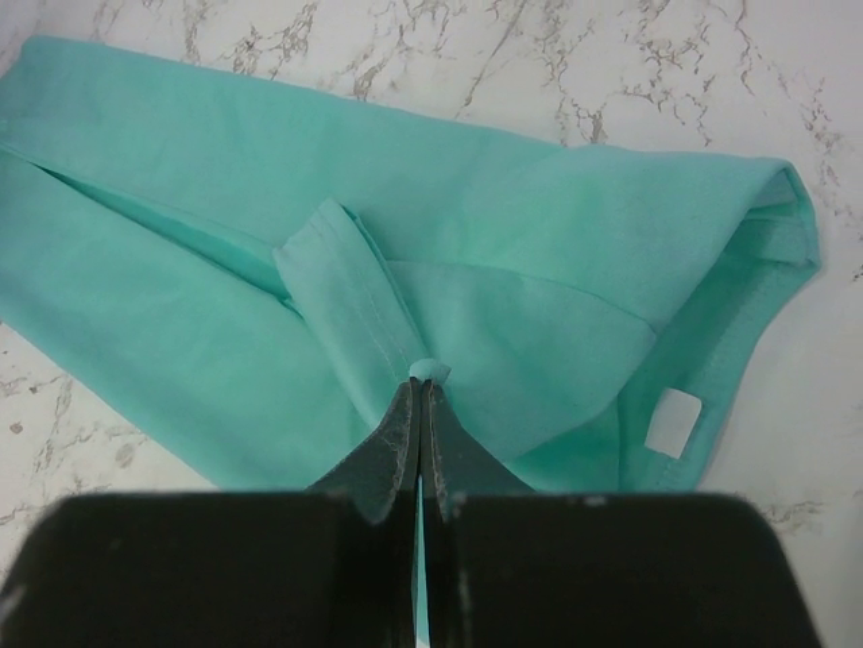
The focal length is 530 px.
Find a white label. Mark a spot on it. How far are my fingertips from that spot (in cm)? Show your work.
Where the fingertips would meet: at (422, 399), depth ≈ 14.9 cm
White label: at (678, 408), depth ≈ 20.9 cm
Forward = object depth - fingertip depth = 20.9 - 14.9 = 6.0 cm
Right of the fingertips ≈ 10.1 cm
Down from the fingertips ≈ 1.2 cm
Distance = sqrt(forward^2 + right^2 + down^2) = sqrt(6.0^2 + 10.1^2 + 1.2^2) = 11.8 cm
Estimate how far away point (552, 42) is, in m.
0.293
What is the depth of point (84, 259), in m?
0.355
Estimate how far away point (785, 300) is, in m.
0.212
